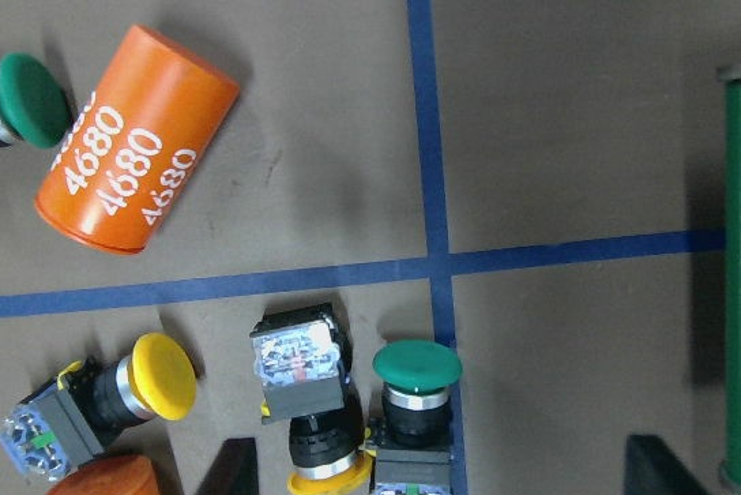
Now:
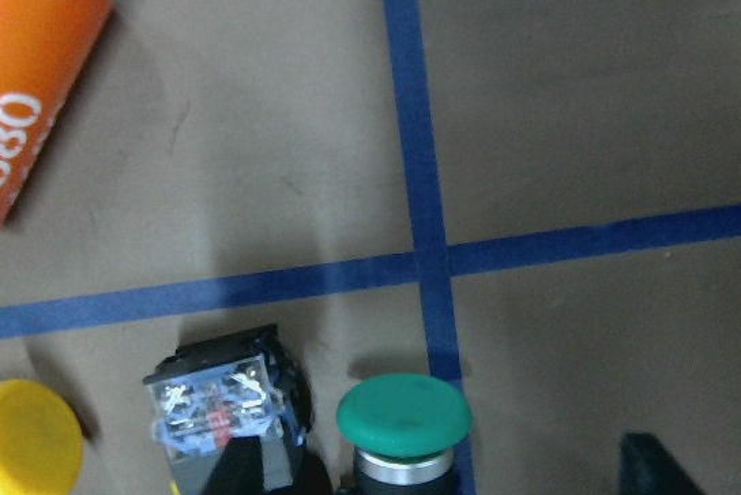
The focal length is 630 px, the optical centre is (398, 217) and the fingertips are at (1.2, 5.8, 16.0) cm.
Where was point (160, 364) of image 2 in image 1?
[256, 325]
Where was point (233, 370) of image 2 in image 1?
[308, 330]
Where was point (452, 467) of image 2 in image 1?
[448, 402]
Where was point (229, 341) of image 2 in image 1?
[304, 312]
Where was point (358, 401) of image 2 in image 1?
[387, 355]
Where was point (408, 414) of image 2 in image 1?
[420, 364]
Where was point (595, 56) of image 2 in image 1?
[554, 131]
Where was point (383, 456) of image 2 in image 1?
[403, 390]
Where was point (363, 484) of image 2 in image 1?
[389, 409]
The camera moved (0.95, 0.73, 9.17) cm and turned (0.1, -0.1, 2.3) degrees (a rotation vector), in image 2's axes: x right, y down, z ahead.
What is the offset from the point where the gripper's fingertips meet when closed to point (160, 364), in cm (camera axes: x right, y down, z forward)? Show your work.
Match in image 1: (256, 325)
Lens distortion: small
Corrected for the turn = (256, 325) rotated by (-0.1, 0.1, -2.3) degrees = (262, 332)
Shift in x = 262 − 160 = 102 px
Pixels from centre = 262 − 398 = -136 px
Depth = (focal length × move right − pixels from centre × move ahead) / shift = (630 × 0.95 − (-136) × 9.17) / 102 = (598.5 − (-1247.12)) / 102 = 1845.62 / 102 = 18.1 cm
Right of the camera = (x − centre x) × depth / focal length = (160 − 398) × 18.1 / 630 = -6.8 cm
Down from the camera = (y − centre y) × depth / focal length = (364 − 217) × 18.1 / 630 = 4.2 cm
Offset = (right, down, depth) − fingertips = (-6.8, 4.2, 18.1) − (1.2, 5.8, 16.0) = (-8.0, -1.6, 2.1) cm
Between the fingers? no
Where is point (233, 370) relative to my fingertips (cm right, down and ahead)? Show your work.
Match in image 1: (308, 330)
Lens distortion: small
Corrected for the turn = (308, 330) rotated by (-0.1, 0.1, -2.3) degrees = (314, 335)
Shift in x = 314 − 233 = 81 px
Pixels from centre = 314 − 398 = -84 px
Depth = (focal length × move right − pixels from centre × move ahead) / shift = (630 × 0.95 − (-84) × 9.17) / 81 = (598.5 − (-770.28)) / 81 = 1368.78 / 81 = 16.9 cm
Right of the camera = (x − centre x) × depth / focal length = (233 − 398) × 16.9 / 630 = -4.4 cm
Down from the camera = (y − centre y) × depth / focal length = (370 − 217) × 16.9 / 630 = 4.1 cm
Offset = (right, down, depth) − fingertips = (-4.4, 4.1, 16.9) − (1.2, 5.8, 16.0) = (-5.6, -1.7, 0.9) cm
Between the fingers? no
